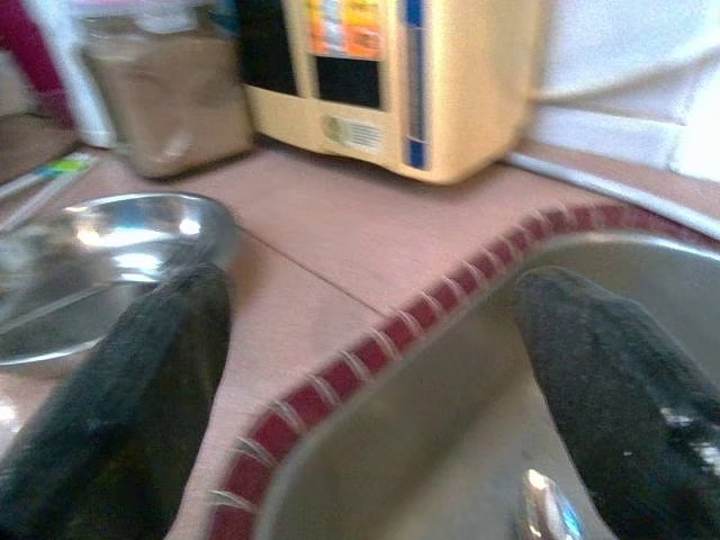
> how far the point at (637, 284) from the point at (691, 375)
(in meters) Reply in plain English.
The straight-line distance between the point at (637, 284) and the point at (691, 375) is 0.283m.
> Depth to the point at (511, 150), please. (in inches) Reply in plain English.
The camera is separated from the point at (511, 150) by 14.9in.
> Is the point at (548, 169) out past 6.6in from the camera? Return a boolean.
True
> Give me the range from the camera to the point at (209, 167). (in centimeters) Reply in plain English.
The z-distance from the camera to the point at (209, 167) is 42.9cm.
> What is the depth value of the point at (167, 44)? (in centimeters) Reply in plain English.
The distance between the lens and the point at (167, 44) is 35.6cm.
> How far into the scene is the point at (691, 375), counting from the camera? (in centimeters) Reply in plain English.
Relative to the camera, the point at (691, 375) sits at a depth of 5.9cm.
